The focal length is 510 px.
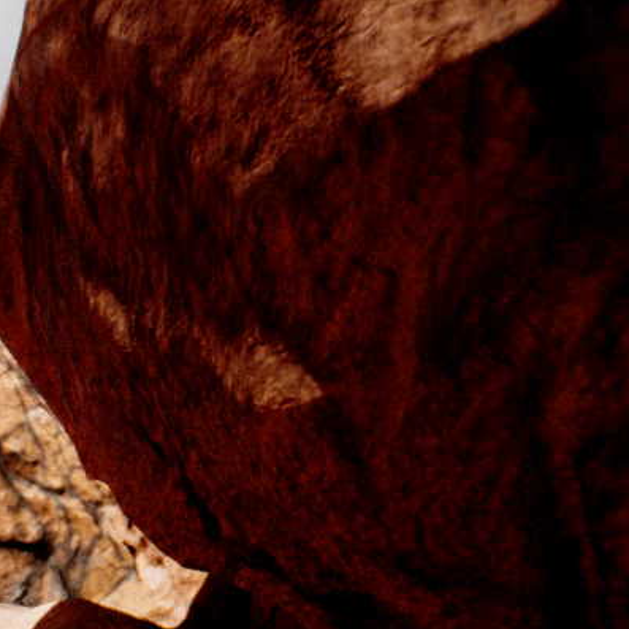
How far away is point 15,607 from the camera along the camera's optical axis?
14.6m

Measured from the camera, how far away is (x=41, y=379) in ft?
24.6

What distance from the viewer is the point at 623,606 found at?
2943mm

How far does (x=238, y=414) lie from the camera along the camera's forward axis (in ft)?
12.1

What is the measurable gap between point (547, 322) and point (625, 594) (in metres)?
1.80

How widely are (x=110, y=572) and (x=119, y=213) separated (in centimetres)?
2523

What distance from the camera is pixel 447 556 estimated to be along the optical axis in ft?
10.9

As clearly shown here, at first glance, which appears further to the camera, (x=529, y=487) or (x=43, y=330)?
(x=43, y=330)

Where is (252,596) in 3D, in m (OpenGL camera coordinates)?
(-3.07, -14.00, -23.25)

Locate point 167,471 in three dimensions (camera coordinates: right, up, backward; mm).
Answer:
(-1618, -1730, -5316)

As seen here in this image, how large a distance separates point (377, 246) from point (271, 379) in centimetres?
116

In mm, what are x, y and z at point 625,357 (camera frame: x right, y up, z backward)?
(1462, -217, -2427)

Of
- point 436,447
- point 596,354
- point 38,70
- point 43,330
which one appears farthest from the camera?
point 43,330

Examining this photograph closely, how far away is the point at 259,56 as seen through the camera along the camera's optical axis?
3456 mm

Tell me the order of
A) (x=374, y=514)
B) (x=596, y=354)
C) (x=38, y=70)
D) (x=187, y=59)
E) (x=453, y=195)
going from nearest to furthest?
(x=596, y=354)
(x=453, y=195)
(x=374, y=514)
(x=187, y=59)
(x=38, y=70)

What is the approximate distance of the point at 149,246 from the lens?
14.9 ft

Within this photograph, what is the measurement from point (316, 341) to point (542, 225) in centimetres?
146

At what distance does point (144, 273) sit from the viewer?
4.64m

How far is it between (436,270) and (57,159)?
4452 mm

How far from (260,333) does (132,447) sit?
2.96 m

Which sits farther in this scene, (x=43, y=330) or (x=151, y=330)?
(x=43, y=330)

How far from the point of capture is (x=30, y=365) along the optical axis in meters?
7.40

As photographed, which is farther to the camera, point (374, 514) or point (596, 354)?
point (374, 514)
